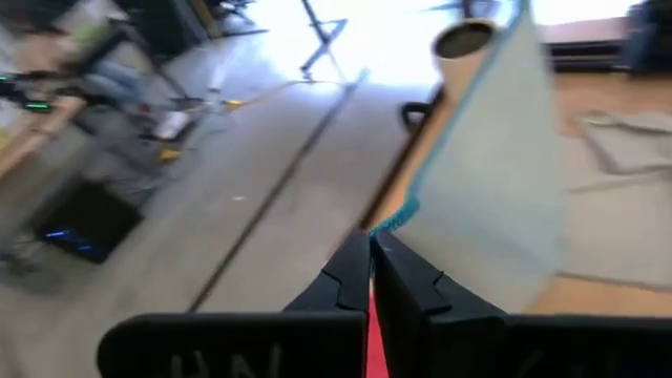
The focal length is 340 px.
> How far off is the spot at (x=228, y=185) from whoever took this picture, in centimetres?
234.9 centimetres
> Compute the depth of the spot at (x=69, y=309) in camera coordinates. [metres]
2.204 metres
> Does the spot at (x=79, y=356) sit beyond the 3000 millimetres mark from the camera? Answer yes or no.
no
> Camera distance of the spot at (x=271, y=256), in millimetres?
1827 millimetres
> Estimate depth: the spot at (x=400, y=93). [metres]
2.240 metres
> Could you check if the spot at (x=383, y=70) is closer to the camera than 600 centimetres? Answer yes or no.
yes
